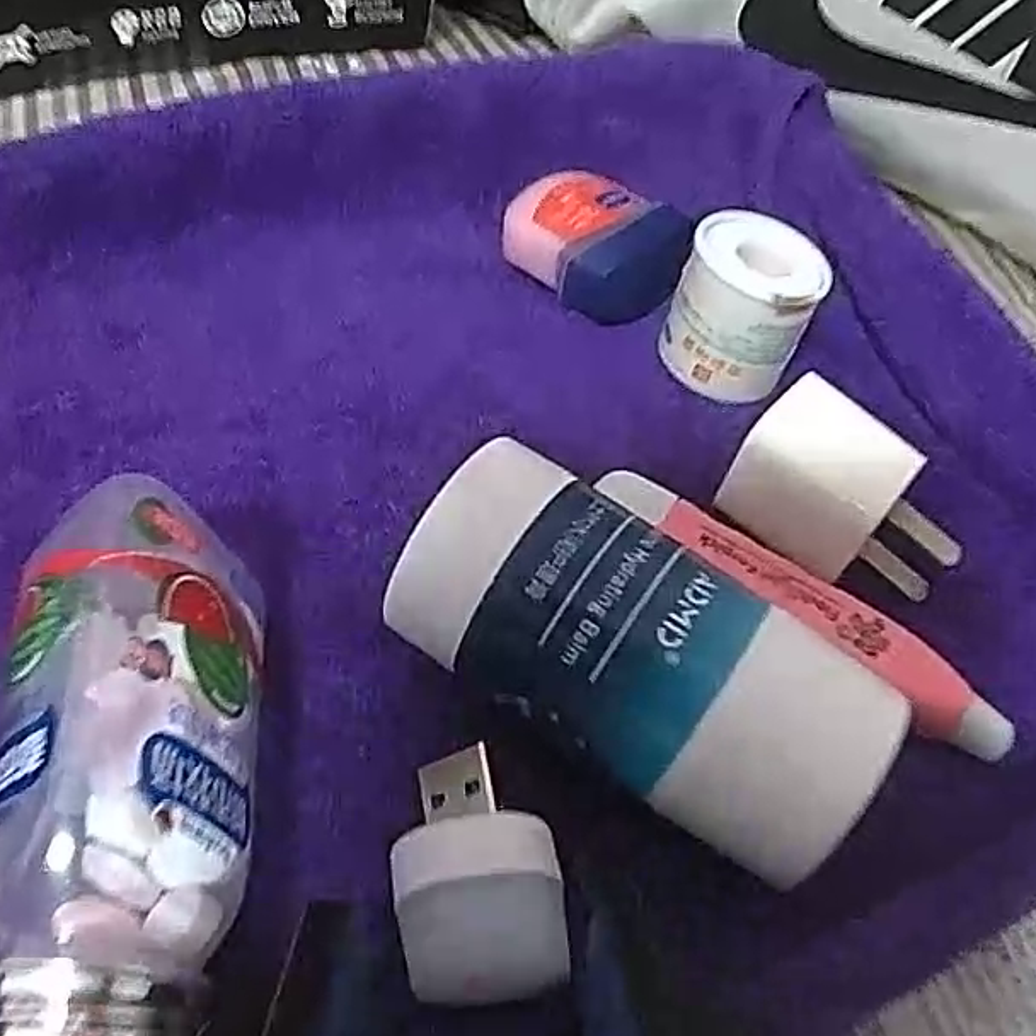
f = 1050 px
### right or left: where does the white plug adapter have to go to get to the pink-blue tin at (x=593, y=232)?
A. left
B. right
A.

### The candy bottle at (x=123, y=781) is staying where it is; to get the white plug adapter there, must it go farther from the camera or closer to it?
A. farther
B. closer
B.

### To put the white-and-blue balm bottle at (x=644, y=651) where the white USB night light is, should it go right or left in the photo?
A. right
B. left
B.

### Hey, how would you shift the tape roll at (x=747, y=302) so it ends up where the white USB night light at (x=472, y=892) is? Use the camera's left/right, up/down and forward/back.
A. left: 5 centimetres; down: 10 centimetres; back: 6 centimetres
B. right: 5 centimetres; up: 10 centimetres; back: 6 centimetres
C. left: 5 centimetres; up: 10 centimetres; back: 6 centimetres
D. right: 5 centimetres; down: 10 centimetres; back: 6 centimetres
A.

